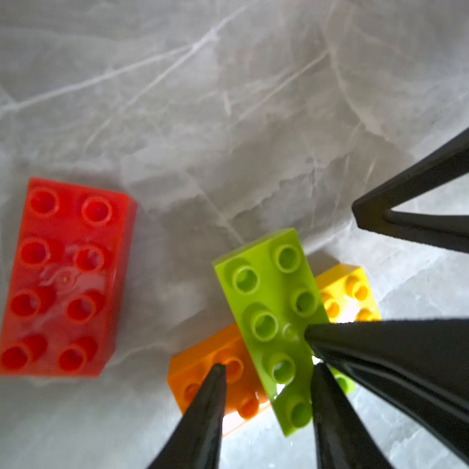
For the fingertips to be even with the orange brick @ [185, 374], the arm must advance 6 mm.
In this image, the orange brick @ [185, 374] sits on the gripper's left.
